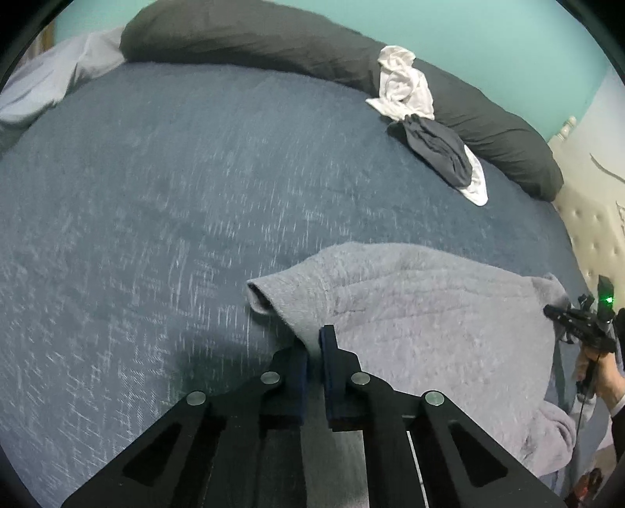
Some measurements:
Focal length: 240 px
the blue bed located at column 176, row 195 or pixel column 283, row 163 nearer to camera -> the blue bed located at column 176, row 195
